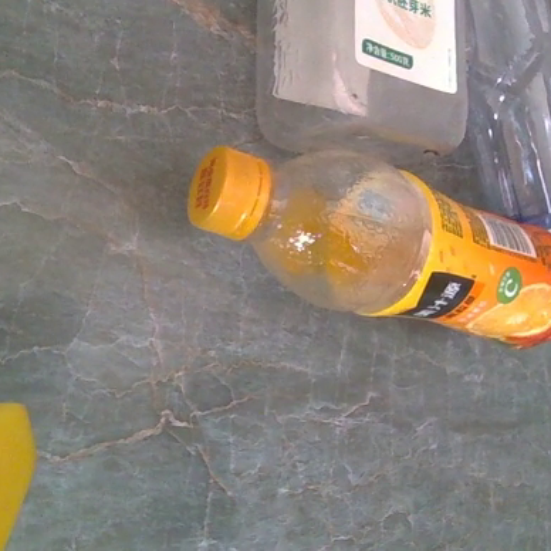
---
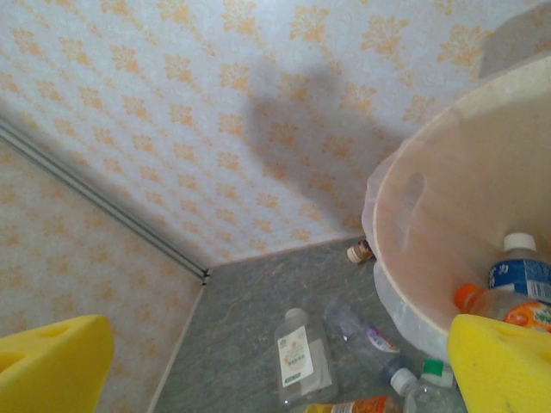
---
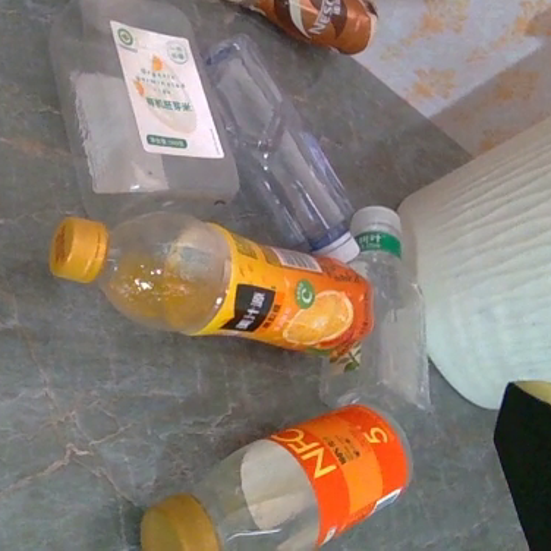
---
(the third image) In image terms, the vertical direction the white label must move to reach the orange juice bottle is down.
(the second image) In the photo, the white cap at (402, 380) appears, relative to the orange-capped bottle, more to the left.
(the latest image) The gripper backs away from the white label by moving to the right.
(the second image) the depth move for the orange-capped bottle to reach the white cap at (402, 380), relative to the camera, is farther
